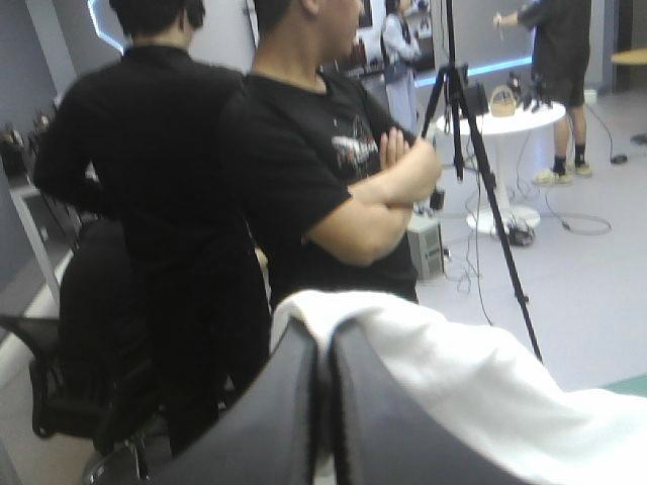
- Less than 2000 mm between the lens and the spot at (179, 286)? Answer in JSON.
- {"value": true}
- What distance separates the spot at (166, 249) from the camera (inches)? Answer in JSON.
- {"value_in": 43.7}
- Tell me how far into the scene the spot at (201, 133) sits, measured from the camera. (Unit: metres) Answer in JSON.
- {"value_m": 1.015}
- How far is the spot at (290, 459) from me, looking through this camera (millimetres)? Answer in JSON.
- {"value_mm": 64}
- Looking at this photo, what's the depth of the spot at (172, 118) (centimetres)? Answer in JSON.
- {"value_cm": 100.3}
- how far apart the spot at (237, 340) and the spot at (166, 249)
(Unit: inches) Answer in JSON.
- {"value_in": 10.8}
